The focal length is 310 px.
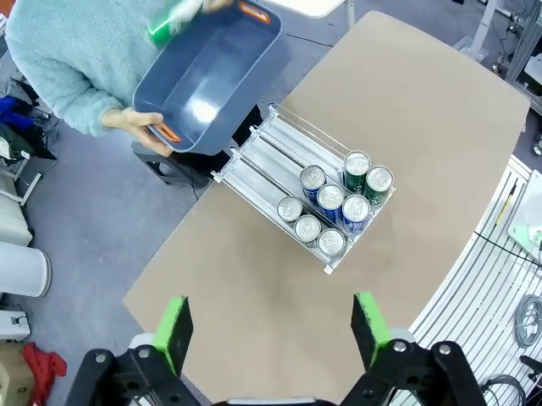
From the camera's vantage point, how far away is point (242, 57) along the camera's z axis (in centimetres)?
61.9

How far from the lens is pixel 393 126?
0.713 meters

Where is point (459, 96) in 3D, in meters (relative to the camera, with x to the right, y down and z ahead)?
(0.516, -0.301, 0.692)

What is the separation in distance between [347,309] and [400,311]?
0.121 m

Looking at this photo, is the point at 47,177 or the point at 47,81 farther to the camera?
the point at 47,177

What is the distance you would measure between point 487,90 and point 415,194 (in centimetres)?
41.5

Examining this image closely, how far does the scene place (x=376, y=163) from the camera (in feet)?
2.295

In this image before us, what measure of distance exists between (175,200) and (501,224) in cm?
168.0

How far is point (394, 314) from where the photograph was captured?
0.607 metres

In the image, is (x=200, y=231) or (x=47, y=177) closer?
(x=200, y=231)

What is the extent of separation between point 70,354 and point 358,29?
100.30 inches

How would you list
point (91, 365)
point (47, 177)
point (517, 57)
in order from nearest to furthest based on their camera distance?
point (91, 365) < point (517, 57) < point (47, 177)

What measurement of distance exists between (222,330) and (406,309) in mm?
428

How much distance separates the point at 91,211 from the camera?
195.1 cm

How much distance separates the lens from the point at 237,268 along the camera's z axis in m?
0.713

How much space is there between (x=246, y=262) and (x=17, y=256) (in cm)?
192.1

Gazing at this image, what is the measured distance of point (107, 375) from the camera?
0.268 ft

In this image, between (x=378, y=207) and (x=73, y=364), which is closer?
(x=378, y=207)

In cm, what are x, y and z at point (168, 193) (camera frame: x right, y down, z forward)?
(-64.7, -7.4, 184.0)

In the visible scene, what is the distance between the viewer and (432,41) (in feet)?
2.473

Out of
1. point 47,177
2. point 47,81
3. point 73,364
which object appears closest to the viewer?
point 47,81

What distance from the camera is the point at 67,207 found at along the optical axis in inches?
79.48

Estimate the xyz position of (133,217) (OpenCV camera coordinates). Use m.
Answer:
(-0.906, 0.083, 1.852)
